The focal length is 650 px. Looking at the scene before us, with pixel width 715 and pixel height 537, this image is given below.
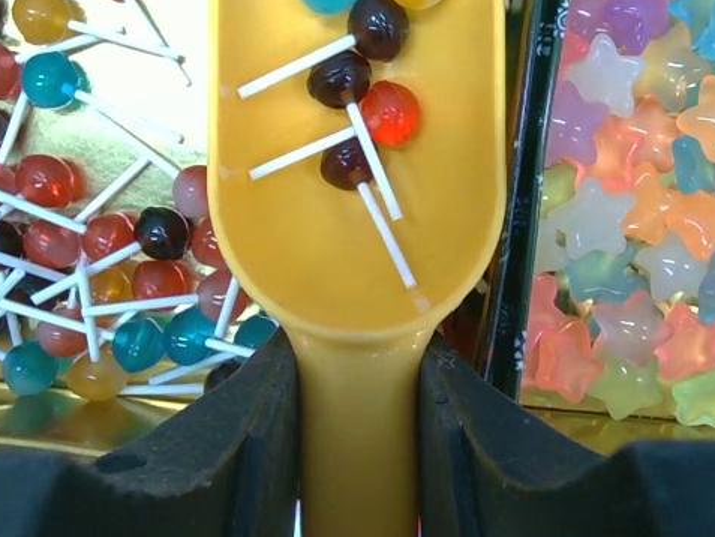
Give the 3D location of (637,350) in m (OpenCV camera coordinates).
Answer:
(0.079, 0.023, 0.181)

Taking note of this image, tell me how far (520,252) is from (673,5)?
0.078m

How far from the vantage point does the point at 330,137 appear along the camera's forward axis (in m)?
0.143

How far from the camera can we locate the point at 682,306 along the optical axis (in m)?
0.178

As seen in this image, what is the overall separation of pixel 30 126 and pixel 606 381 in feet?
0.585

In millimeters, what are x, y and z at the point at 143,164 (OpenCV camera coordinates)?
(-60, -29, 184)

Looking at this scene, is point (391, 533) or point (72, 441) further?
point (72, 441)

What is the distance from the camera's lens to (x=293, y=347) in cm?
13.0

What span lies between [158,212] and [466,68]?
91 millimetres

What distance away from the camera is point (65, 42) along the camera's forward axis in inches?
7.03

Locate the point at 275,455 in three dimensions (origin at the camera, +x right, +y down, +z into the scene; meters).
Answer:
(-0.012, 0.027, 0.093)

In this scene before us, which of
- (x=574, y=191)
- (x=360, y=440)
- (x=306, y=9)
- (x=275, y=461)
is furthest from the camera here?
(x=574, y=191)

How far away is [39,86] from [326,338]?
11.7cm

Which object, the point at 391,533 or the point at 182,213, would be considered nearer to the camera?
the point at 391,533

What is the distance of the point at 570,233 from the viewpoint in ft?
0.574

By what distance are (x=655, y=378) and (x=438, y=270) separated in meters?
0.094

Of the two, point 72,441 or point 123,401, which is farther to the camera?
point 123,401

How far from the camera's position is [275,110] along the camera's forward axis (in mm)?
141

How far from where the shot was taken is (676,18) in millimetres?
163

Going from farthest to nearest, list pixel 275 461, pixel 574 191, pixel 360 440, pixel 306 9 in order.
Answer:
pixel 574 191, pixel 306 9, pixel 360 440, pixel 275 461

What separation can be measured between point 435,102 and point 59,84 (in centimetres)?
10.5

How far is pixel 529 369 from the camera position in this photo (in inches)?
7.18

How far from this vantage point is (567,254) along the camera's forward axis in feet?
0.580
